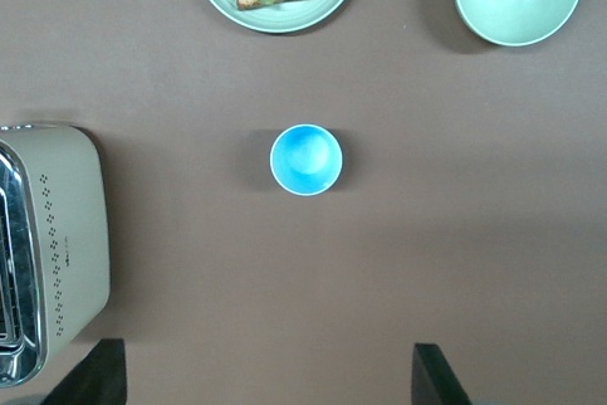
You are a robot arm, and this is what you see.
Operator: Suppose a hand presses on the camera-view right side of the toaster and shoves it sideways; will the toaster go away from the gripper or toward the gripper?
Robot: away from the gripper
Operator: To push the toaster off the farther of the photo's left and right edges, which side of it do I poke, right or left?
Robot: left
